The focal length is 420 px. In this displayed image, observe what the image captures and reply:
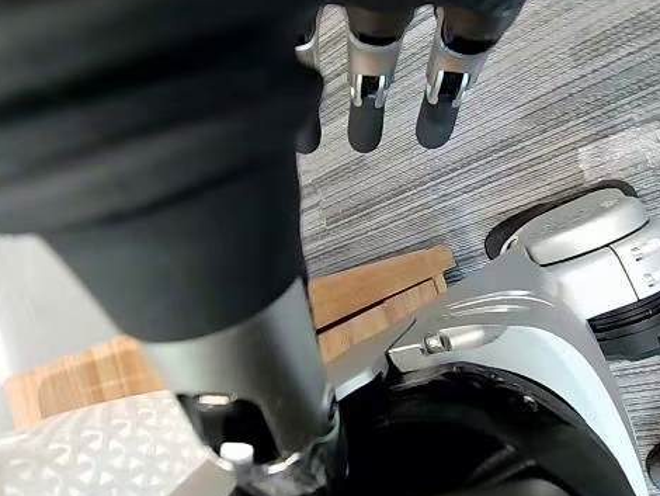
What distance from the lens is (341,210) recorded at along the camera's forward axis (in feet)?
2.527

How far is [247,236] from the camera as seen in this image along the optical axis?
0.061 metres

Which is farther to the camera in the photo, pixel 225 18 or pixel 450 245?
pixel 450 245

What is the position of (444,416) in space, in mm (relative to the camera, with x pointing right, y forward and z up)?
(32, 119, -48)

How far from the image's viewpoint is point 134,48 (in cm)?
4.6

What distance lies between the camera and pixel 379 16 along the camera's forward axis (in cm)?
13.5

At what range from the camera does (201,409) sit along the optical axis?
73 mm

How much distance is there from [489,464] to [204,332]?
80 mm

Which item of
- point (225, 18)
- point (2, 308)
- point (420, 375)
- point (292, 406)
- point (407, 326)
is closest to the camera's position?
point (225, 18)

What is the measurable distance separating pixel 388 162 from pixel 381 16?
1.936 feet

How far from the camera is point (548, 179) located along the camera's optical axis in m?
0.598

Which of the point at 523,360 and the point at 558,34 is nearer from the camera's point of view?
the point at 523,360

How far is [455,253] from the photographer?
0.677 metres

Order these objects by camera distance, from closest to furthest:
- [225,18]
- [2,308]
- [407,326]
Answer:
[225,18], [407,326], [2,308]

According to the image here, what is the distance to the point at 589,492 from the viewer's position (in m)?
0.100

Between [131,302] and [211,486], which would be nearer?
[131,302]

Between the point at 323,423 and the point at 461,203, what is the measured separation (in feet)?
2.050

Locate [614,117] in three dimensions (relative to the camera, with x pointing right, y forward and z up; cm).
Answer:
(37.6, 55.2, 17.3)

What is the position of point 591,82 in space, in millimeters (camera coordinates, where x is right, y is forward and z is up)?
(350, 560, 222)

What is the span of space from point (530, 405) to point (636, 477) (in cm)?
9.9

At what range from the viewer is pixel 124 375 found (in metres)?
0.401

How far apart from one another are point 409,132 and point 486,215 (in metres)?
0.183

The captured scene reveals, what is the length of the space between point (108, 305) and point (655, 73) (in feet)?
2.236
